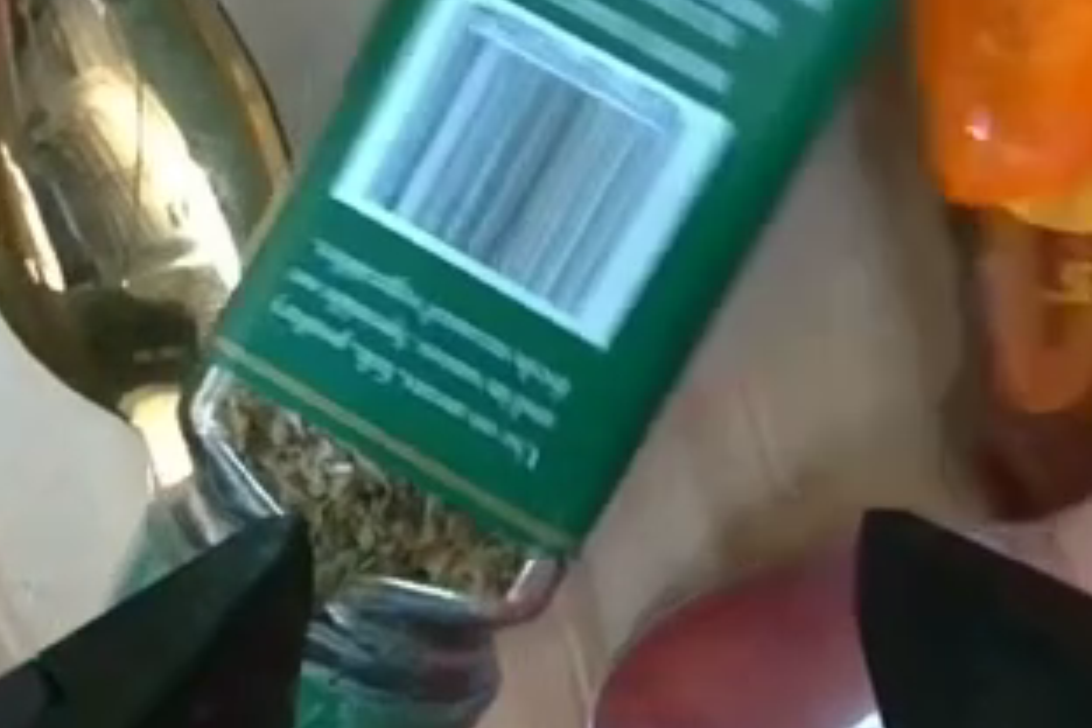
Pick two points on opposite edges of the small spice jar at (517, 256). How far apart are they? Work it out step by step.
Physical span ≈ 3.8 cm
Edge pixels: (315, 147), (688, 348)
Apparent span = √((688 - 315)² + (348 - 147)²) = 424 px
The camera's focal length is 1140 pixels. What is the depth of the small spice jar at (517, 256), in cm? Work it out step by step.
Distance from the camera = focal length × physical span / apparent span = 1140 × 3.8 / 424 = 10.2 cm
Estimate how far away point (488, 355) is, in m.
0.103
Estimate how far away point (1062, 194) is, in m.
0.129
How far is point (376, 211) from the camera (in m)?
0.102
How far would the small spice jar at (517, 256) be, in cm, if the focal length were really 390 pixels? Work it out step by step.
Distance from the camera = focal length × physical span / apparent span = 390 × 3.8 / 424 = 3.5 cm
